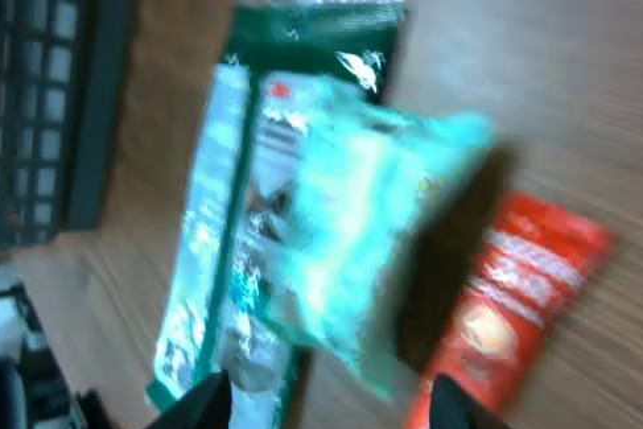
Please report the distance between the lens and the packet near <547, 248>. about 145 millimetres
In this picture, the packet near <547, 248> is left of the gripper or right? right
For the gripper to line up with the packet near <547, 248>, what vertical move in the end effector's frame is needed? up by 7 millimetres
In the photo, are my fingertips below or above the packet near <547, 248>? below
